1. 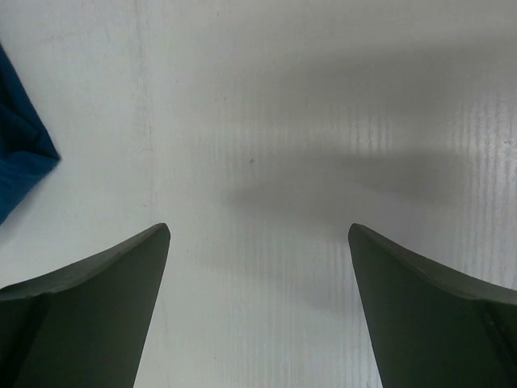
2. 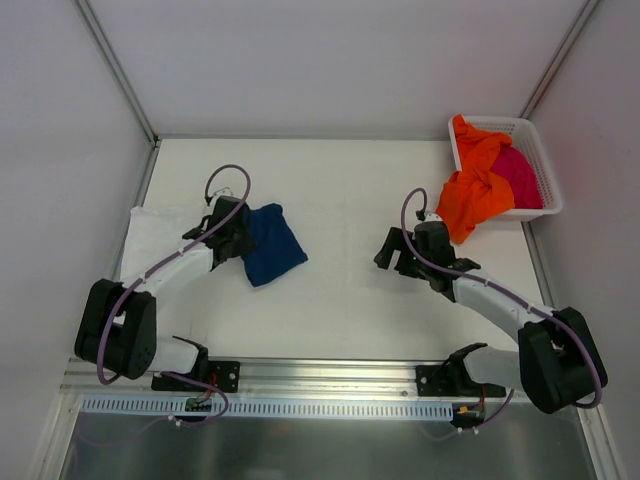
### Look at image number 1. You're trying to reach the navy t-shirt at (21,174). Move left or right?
left

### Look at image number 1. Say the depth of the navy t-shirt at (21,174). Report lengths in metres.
about 0.272 meters

